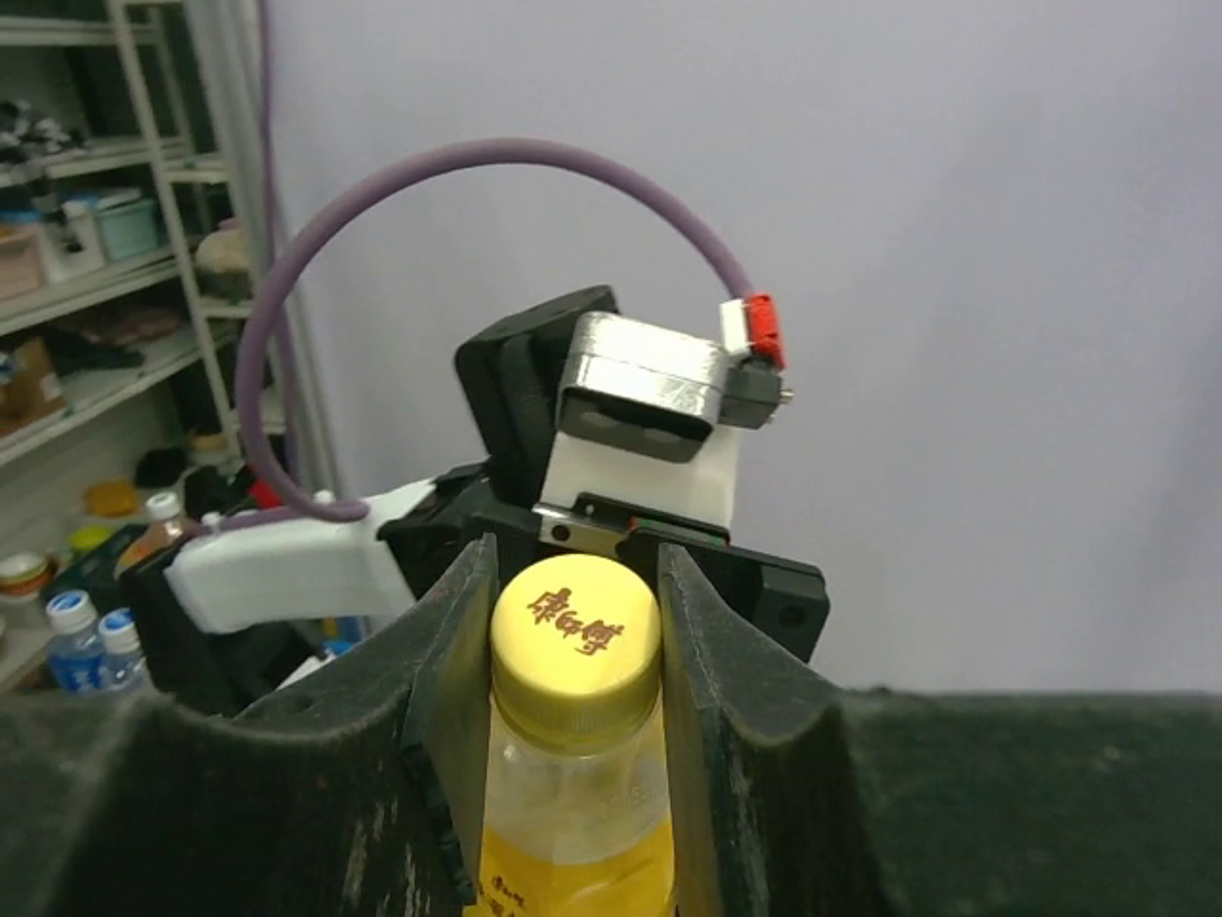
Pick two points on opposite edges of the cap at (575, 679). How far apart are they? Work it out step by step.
Real size ≈ 3.3 cm
Endpoints: (575, 554), (575, 751)
Size in pixels = 751 - 554 = 197 px
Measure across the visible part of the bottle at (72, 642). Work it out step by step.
Real size ≈ 4.6 cm
Endpoints: (49, 643), (99, 641)
Size in pixels = √((99 - 49)² + (643 - 641)²) = 50 px
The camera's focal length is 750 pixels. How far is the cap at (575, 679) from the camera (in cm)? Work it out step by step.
Depth = focal length × real size / size in pixels = 750 × 3.3 / 197 = 12.6 cm
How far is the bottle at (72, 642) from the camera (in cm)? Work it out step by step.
Depth = focal length × real size / size in pixels = 750 × 4.6 / 50 = 69.0 cm
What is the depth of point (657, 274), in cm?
58.4
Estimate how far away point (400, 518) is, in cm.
35.6
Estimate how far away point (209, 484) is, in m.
2.379
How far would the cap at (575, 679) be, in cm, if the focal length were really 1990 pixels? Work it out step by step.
Depth = focal length × real size / size in pixels = 1990 × 3.3 / 197 = 33.3 cm
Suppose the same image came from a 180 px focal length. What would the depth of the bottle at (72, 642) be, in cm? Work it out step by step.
Depth = focal length × real size / size in pixels = 180 × 4.6 / 50 = 16.6 cm
